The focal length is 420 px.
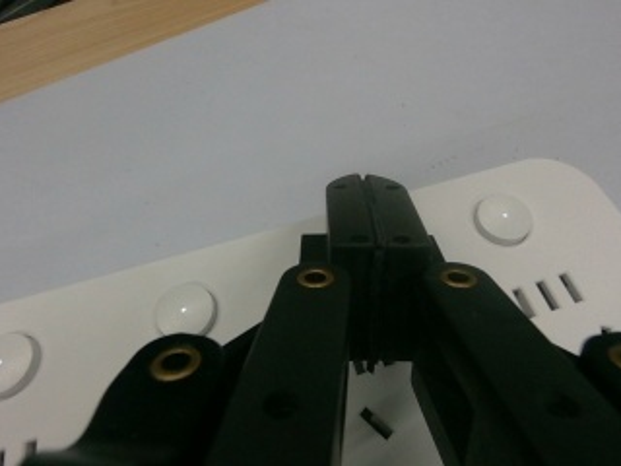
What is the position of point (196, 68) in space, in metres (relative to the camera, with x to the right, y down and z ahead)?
(-0.052, -0.076, 0.198)

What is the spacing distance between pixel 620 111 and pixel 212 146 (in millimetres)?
171

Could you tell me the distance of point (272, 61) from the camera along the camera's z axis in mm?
198

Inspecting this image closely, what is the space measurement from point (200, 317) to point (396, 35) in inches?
6.62

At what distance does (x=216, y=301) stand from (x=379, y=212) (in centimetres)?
4.5

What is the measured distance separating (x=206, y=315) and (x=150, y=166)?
93 millimetres

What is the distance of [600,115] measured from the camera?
16.8cm

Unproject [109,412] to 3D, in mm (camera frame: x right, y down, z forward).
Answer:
(-25, 22, 53)

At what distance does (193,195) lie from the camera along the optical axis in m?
0.163

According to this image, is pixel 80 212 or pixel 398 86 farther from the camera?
pixel 398 86

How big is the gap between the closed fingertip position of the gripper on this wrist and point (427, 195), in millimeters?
21

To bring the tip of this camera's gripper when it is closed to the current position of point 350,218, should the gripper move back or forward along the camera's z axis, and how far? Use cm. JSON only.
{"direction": "back", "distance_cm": 2.0}

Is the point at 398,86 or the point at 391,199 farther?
the point at 398,86

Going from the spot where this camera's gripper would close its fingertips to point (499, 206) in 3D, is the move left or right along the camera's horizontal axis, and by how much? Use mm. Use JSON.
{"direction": "right", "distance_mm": 35}

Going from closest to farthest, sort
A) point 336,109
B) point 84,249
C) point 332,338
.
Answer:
1. point 332,338
2. point 84,249
3. point 336,109

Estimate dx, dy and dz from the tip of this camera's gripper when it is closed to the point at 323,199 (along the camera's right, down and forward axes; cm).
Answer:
(-1.1, -1.5, 4.7)

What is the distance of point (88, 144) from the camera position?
7.04 inches

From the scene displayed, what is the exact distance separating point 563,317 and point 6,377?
0.128m

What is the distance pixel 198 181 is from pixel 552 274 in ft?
0.413

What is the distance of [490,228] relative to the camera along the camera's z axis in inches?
4.24

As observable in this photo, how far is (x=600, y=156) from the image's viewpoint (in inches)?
6.23

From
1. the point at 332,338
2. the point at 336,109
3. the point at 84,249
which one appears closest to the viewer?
the point at 332,338

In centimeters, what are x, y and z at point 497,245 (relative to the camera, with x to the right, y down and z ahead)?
(4.9, 0.3, 10.7)

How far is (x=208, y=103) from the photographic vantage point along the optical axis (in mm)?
186

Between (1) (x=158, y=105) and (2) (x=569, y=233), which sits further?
(1) (x=158, y=105)

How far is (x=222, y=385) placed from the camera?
59 millimetres

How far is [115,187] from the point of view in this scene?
0.168m
